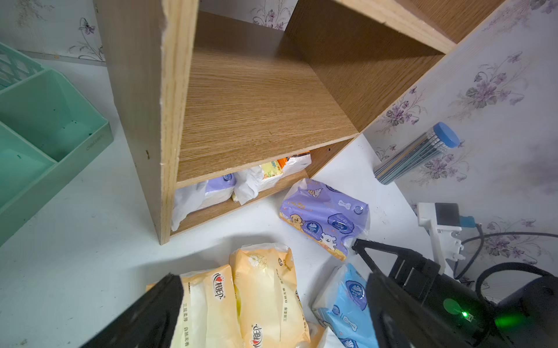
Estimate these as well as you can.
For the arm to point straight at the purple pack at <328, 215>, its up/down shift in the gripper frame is 123 mm down.
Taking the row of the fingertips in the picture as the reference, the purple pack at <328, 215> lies above it.
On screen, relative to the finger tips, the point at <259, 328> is lower.
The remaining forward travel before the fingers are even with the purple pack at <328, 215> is 200 mm.
